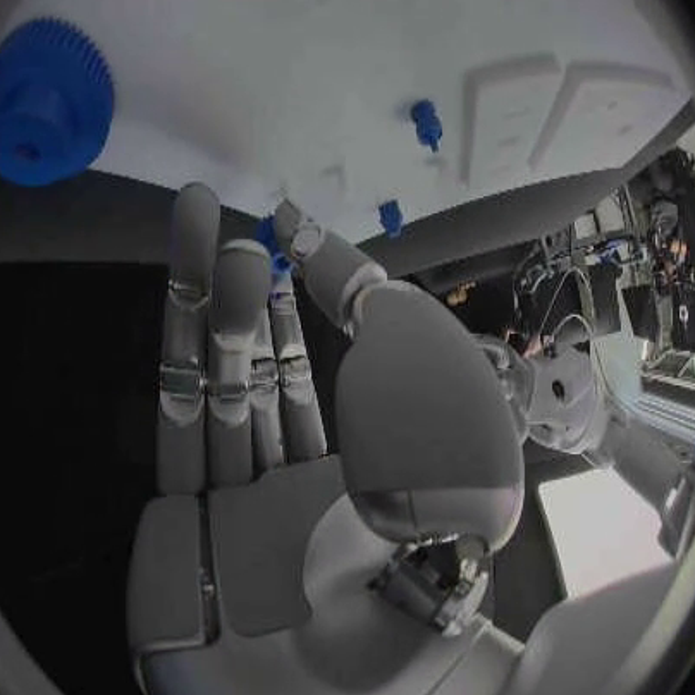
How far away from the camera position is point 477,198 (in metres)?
0.21

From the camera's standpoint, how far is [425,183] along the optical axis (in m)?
0.17

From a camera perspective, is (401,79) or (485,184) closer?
(401,79)

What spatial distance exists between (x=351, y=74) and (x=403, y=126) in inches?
1.87

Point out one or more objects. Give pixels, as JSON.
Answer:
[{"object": "blue toothed gear", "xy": [43, 92]}]

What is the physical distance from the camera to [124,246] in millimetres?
129

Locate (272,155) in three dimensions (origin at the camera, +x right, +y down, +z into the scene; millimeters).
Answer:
(-39, -83, 103)

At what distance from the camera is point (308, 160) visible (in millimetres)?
116

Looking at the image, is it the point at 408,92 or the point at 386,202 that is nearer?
the point at 408,92

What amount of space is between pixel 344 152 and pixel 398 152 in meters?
0.04

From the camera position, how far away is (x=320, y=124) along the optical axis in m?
0.09

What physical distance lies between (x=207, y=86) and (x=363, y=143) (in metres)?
0.09

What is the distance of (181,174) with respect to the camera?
0.292ft

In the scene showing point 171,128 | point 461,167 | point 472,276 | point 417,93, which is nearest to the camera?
point 171,128

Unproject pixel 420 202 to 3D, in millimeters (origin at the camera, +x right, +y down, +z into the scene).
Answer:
(75, -114, 206)

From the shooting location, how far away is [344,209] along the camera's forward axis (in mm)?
189

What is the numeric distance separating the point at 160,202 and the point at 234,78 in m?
0.10

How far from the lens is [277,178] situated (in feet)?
0.41
